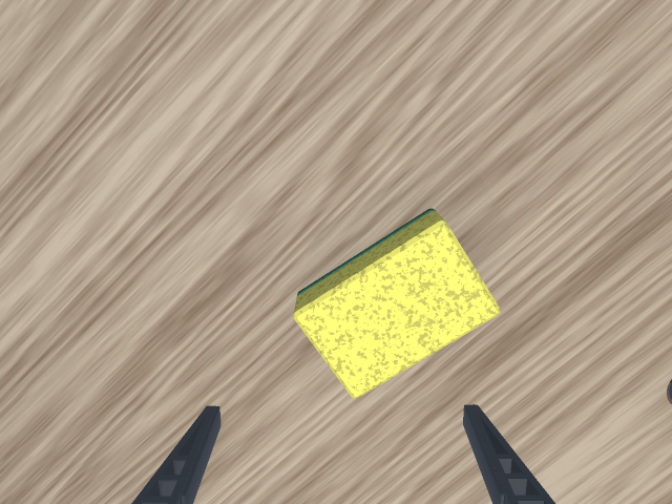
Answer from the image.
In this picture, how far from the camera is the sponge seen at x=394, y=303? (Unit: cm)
26.2

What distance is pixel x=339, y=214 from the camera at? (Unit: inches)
11.2

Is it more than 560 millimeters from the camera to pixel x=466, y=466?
no

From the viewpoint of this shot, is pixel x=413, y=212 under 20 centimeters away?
no

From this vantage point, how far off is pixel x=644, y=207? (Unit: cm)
28.3

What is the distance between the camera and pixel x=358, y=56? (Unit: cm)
26.3

